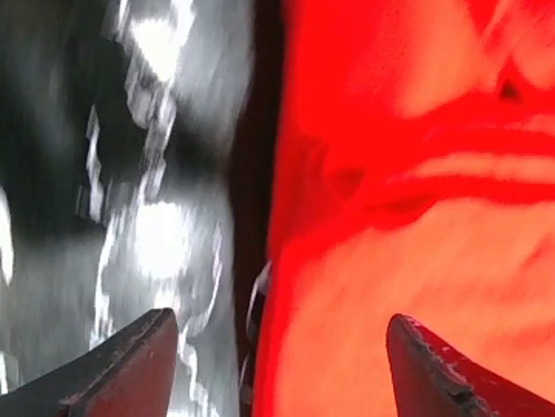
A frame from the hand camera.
Could you estimate how far the red t-shirt located at x=487, y=183 is from the camera in centimetres? Roughly is fine. Reply in plain English. Answer: The distance between the lens and the red t-shirt located at x=487, y=183 is 19 cm.
Tell me: pixel x=105, y=411 or pixel x=406, y=186, which is nearer the camera? Reply in plain English. Answer: Of pixel x=105, y=411 and pixel x=406, y=186, the shallower in depth is pixel x=105, y=411.
Depth of pixel x=355, y=96 from the viewer in centimetres? Roughly is fine. Reply in plain English. Answer: In this image, the depth of pixel x=355, y=96 is roughly 17 cm.
